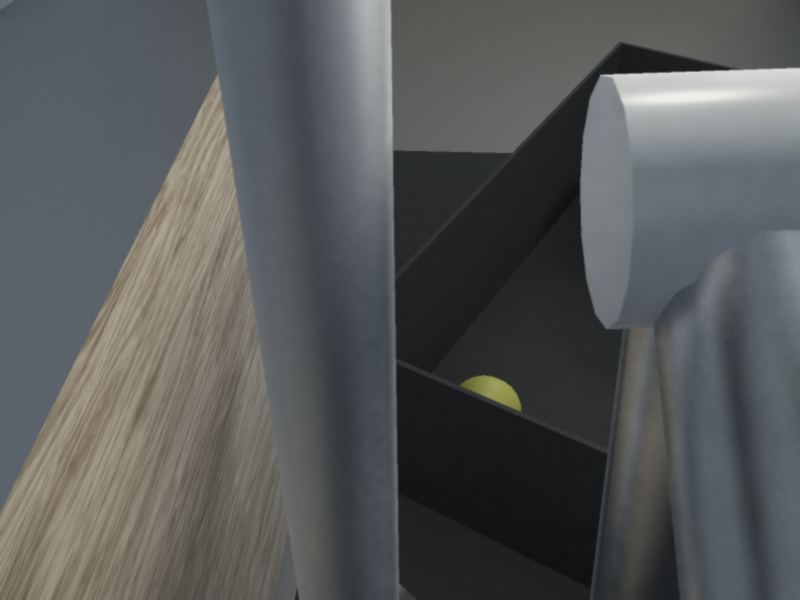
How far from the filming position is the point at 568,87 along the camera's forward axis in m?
2.737

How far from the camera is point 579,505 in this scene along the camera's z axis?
2.315 ft

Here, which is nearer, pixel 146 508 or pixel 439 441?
pixel 439 441

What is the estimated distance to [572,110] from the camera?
104.8 cm

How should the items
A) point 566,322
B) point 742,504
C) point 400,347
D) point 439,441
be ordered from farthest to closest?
point 566,322 → point 400,347 → point 439,441 → point 742,504

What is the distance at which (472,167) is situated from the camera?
48.63 inches

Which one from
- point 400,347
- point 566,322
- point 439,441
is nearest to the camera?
point 439,441

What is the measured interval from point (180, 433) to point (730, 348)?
0.794 m

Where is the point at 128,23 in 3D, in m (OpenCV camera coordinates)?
(-0.927, -0.945, 3.165)

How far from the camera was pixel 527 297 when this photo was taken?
103.2 centimetres

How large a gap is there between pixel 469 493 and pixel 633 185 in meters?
0.505

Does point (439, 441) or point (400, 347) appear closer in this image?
point (439, 441)

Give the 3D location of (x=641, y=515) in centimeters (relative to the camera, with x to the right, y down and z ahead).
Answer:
(11.1, 9.9, 42.6)

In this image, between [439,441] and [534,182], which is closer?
[439,441]

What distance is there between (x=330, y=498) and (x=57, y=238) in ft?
6.629

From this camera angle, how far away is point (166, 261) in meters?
0.946

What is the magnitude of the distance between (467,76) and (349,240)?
2.576 meters

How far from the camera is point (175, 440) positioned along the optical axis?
3.262 feet

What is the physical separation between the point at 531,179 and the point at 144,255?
416mm

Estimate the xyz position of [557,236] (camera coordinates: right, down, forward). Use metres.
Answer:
(0.189, -0.076, 1.113)

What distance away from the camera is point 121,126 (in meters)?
2.652

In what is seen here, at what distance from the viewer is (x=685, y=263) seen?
0.323m

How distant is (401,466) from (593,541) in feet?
0.588
